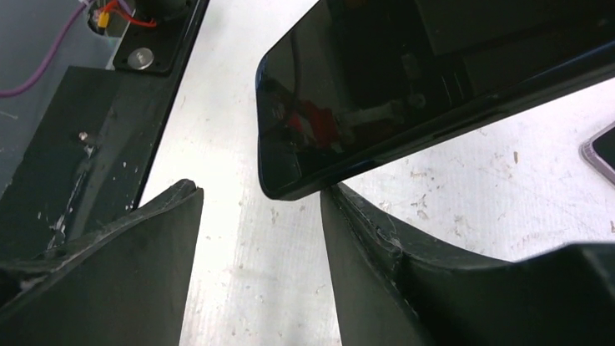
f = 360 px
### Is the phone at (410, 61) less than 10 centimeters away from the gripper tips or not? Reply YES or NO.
YES.

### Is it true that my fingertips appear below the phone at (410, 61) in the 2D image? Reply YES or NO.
YES.

